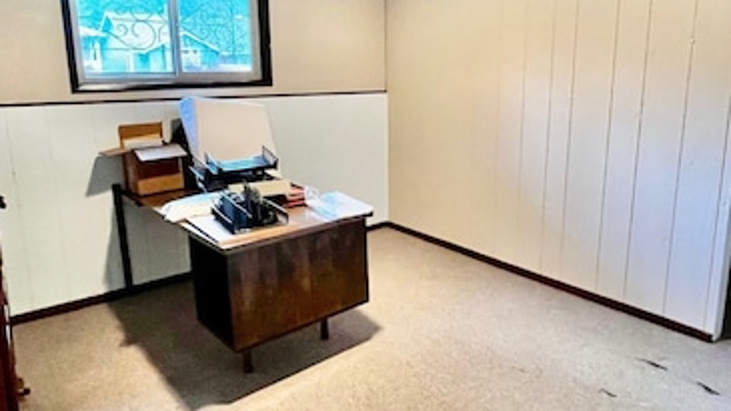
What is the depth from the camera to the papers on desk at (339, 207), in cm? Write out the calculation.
Edge pixels: (308, 208), (369, 204)
Physical size across the line of sight ≈ 31.1 cm
Size in the image = √((369 - 308)² + (208 - 204)²) = 61 px
Focal length ≈ 510 px
Depth = focal length · physical size / size in the image = 510 · 31.1 / 61 = 260.0 cm
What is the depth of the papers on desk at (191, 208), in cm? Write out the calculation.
Edge pixels: (158, 212), (218, 195)
Physical size across the line of sight ≈ 30.1 cm
Size in the image = √((218 - 158)² + (212 - 195)²) = 62 px
Depth = focal length · physical size / size in the image = 510 · 30.1 / 62 = 247.6 cm
